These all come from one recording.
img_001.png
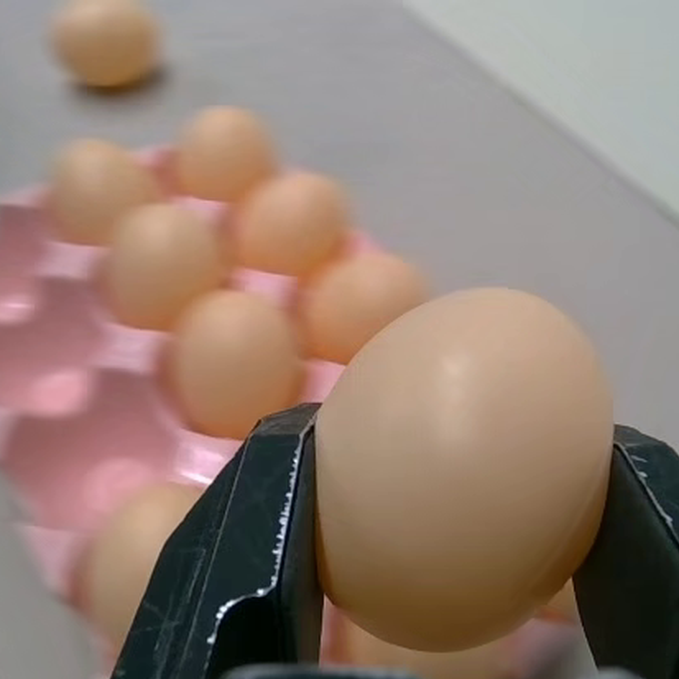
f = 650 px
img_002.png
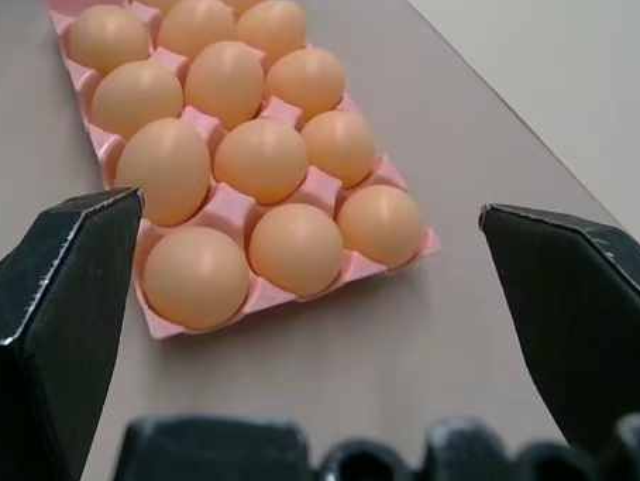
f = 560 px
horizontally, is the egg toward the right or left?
left
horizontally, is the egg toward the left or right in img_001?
right
